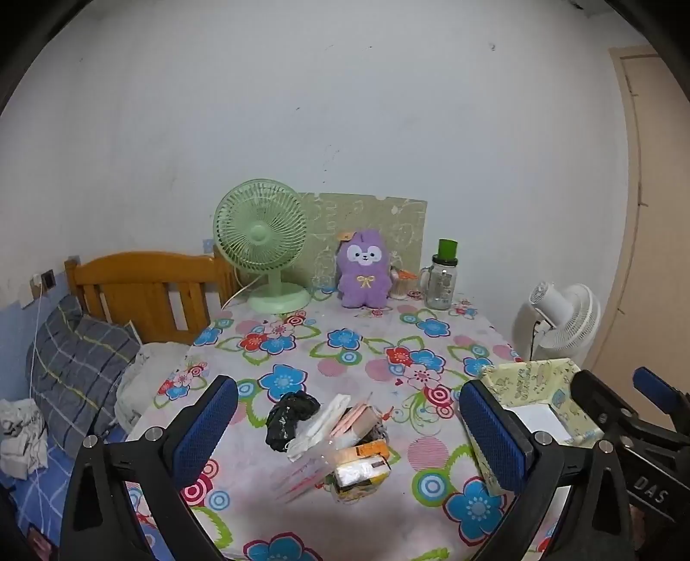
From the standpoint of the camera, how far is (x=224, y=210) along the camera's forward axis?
0.500 metres

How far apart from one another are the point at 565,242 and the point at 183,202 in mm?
1375

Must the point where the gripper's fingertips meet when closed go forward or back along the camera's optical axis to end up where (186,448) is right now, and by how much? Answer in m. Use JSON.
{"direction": "back", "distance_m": 0.070}

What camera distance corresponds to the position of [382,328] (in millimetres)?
603

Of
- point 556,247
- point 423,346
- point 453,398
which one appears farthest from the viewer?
point 556,247

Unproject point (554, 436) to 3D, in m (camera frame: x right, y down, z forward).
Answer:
(0.319, 0.209, 0.276)

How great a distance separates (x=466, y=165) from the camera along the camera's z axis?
671 millimetres

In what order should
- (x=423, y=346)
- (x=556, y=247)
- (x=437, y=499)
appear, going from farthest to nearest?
1. (x=556, y=247)
2. (x=423, y=346)
3. (x=437, y=499)

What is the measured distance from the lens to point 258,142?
2.077 feet

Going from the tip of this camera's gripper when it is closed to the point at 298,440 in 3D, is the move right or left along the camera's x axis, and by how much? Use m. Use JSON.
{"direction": "left", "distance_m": 0.056}

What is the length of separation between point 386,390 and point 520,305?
0.761m

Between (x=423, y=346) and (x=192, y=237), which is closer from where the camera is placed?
(x=423, y=346)

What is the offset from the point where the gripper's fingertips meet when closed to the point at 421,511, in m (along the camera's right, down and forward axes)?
(0.082, 0.200, 0.090)

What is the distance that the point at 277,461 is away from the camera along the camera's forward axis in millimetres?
281

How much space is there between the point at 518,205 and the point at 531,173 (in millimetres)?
137

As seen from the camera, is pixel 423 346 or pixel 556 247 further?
pixel 556 247

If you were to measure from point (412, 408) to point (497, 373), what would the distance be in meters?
0.140

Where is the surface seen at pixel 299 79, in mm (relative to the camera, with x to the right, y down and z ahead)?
(-139, -638, 555)

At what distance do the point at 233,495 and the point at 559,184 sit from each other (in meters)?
1.206

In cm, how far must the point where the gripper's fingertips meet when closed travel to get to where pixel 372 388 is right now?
31.1

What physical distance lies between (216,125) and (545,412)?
3.457ft

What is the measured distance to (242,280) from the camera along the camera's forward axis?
0.804 meters

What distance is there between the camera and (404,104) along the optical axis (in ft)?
1.960

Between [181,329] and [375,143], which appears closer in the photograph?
[375,143]

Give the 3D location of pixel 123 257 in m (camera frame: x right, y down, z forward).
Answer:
(-0.819, -0.162, 0.704)

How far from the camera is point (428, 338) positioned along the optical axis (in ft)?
1.861

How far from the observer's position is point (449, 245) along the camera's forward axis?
0.642 metres
